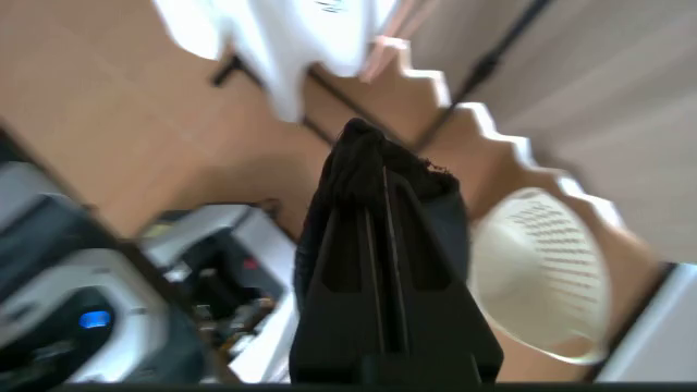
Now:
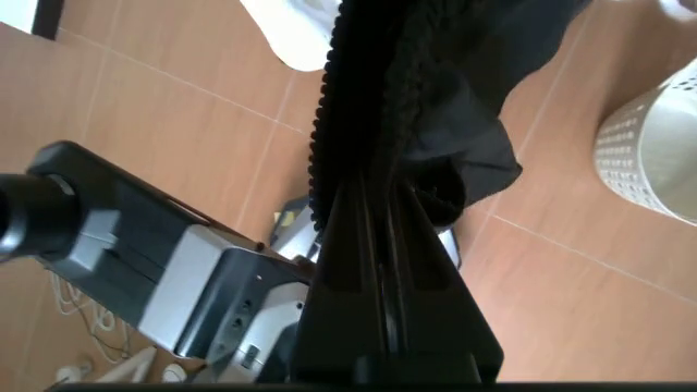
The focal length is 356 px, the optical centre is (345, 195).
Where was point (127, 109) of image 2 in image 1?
[30, 68]
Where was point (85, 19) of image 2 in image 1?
out of view
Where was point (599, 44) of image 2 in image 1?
[471, 169]
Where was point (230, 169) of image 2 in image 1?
[120, 165]
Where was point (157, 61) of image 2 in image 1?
[87, 38]
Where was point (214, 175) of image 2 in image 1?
[99, 166]
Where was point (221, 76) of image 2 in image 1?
[149, 77]
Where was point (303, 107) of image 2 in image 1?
[218, 133]
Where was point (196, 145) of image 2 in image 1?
[93, 130]
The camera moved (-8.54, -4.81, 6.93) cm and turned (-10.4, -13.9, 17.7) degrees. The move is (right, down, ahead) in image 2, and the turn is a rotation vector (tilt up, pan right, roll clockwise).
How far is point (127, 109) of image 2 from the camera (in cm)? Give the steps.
Match in image 1: (30, 68)
Lens distortion: small
Corrected for the turn = (30, 68) rotated by (10.4, 13.9, -17.7) degrees = (118, 101)
Disparity in x = 118 - 127 = -9 px, too small to triangulate
Depth by eye ≈ 147.9 cm
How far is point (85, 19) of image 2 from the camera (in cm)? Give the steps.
Match in image 1: out of view, so can't triangulate
Depth by eye ≈ 149.5 cm
